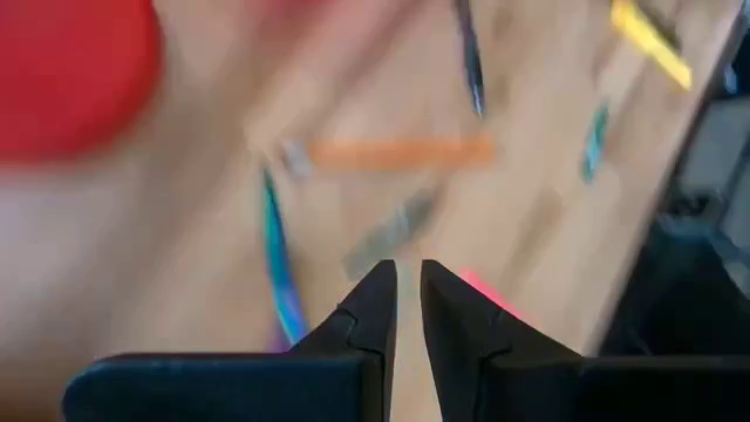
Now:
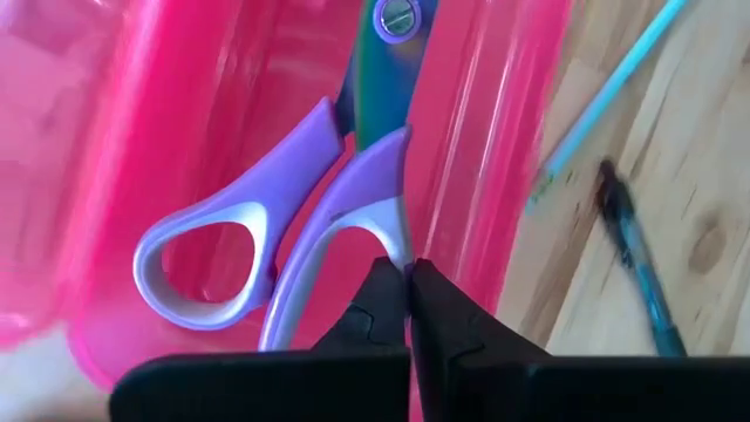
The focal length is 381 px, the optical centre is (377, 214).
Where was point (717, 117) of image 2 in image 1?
out of view
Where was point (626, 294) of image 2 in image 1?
[453, 25]
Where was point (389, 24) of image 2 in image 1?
out of view
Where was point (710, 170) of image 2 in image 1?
out of view
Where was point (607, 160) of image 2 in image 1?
out of view
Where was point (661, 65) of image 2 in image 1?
out of view
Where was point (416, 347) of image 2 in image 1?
on the gripper
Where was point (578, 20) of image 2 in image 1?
out of view
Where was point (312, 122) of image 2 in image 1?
out of view
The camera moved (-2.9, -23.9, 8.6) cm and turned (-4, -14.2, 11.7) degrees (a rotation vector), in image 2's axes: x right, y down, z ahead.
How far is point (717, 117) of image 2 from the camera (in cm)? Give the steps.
Match in image 1: out of view, so can't triangulate
Depth by eye: about 20.5 cm
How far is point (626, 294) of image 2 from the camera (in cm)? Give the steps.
Match in image 1: (453, 25)
Lens distortion: small
With the camera's turn undone = (453, 25) rotated by (4, 14.2, -11.7) degrees = (514, -48)
Shift in y = -48 - 294 = -342 px
Pixels from centre = -48 - 214 = -262 px
Depth = (focal length * move down - pixels from centre * move ahead) / shift = (381 * (-23.9) - (-262) * 8.6) / (-342) = (-9105.9 - (-2253.2)) / (-342) = -6852.7 / (-342) = 20.0 cm
